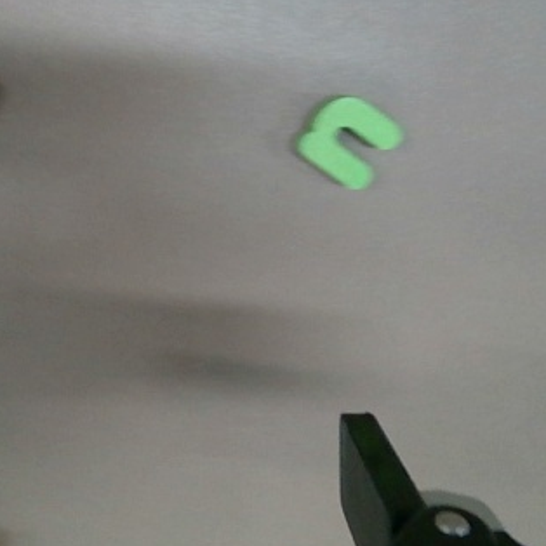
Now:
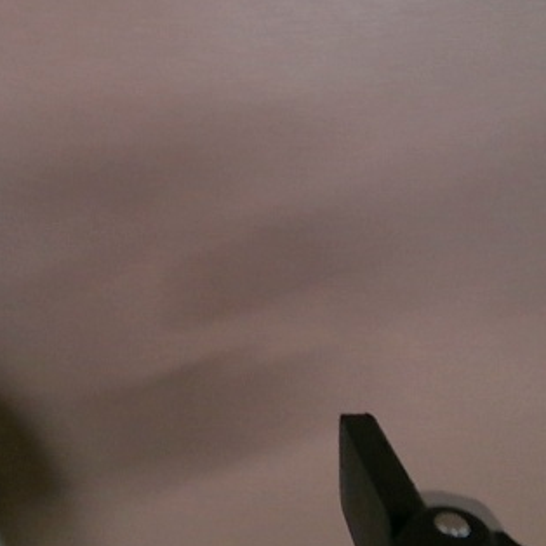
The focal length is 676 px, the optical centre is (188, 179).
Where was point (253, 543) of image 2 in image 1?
out of view
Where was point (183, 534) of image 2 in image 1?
out of view
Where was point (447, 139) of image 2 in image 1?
out of view
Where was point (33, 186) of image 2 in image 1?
out of view
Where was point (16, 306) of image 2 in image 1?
out of view
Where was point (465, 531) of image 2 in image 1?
on the gripper
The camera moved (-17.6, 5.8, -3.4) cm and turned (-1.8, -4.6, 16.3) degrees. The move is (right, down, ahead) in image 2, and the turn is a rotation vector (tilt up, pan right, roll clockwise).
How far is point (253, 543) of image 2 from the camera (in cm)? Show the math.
In image 1: out of view, so can't triangulate
Depth ≈ 23.7 cm
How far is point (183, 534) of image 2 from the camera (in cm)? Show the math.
In image 1: out of view, so can't triangulate
Depth ≈ 23.7 cm
